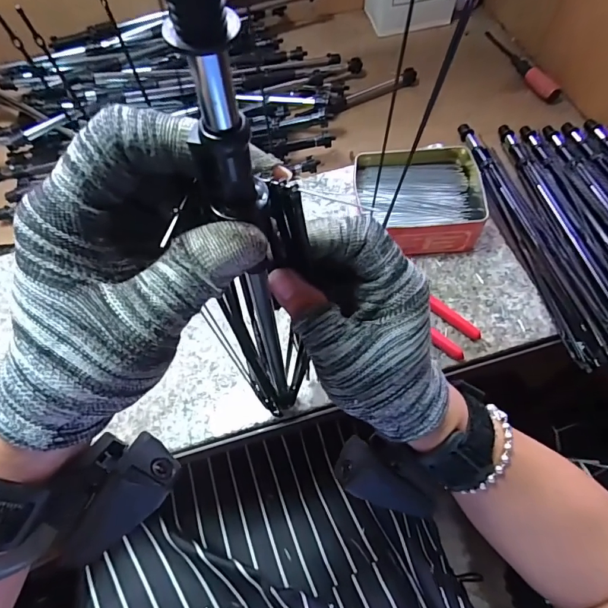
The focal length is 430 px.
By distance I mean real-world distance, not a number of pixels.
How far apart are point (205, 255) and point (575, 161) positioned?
51.8cm

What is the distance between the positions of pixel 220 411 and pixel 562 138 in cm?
50.9

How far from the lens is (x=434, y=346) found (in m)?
0.395

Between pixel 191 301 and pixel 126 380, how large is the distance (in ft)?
0.114

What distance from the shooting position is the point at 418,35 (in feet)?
2.116

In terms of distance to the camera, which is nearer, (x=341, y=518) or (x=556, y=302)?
(x=556, y=302)

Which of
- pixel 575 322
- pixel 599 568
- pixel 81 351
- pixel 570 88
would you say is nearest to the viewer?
pixel 81 351

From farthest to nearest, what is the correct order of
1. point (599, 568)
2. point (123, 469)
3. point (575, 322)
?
point (575, 322) → point (599, 568) → point (123, 469)

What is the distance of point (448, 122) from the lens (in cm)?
56.2

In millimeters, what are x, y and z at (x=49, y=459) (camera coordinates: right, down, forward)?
(-104, 64, 177)

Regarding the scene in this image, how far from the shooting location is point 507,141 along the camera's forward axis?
1.754 feet

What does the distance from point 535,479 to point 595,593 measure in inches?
3.05

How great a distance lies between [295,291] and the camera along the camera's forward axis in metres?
0.203

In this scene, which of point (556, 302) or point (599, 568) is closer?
point (599, 568)

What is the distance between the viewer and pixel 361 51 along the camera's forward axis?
633 mm

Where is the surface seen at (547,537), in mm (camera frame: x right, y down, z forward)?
(145, 139, 257)

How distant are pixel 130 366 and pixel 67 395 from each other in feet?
0.082

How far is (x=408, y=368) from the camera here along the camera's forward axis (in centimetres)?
20.5

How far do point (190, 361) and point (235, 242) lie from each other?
28.7cm

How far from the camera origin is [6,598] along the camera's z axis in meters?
0.214

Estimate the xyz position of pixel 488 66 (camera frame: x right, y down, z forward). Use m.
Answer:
(0.259, -0.333, 0.606)

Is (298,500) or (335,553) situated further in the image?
(298,500)

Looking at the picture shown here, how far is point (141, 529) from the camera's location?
18.73 inches
